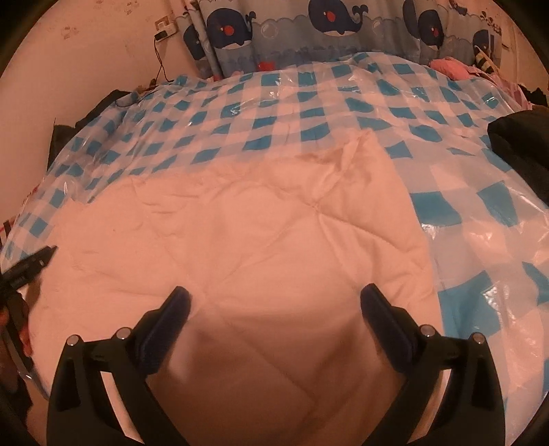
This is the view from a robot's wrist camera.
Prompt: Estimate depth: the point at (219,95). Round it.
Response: 0.57m

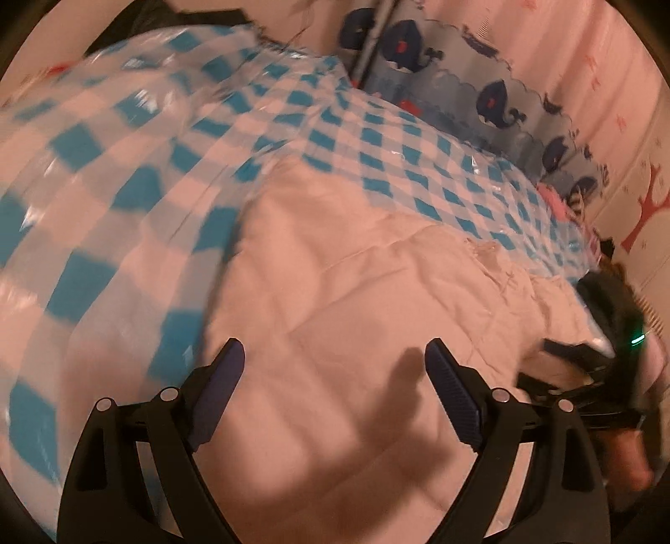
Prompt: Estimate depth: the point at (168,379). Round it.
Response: 0.12m

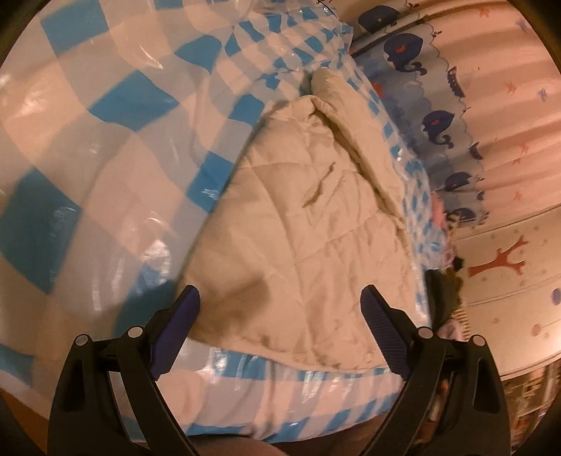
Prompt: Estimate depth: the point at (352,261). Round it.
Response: 0.27m

